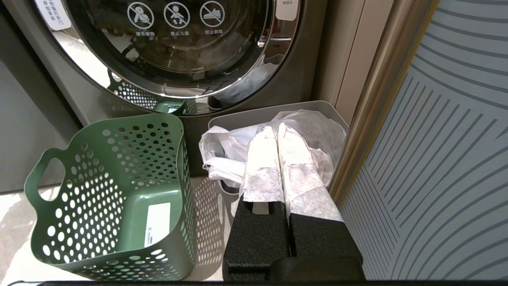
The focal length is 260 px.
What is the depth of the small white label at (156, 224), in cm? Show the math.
Real size ≈ 7.3 cm
Edges: (146, 224), (169, 225)
Size in the image = √((169 - 146)² + (225 - 224)²) = 23 px
Depth = focal length × real size / size in the image = 260 × 7.3 / 23 = 82.5 cm
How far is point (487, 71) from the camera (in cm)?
20.6
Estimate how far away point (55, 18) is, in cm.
50.5
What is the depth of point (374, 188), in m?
0.40
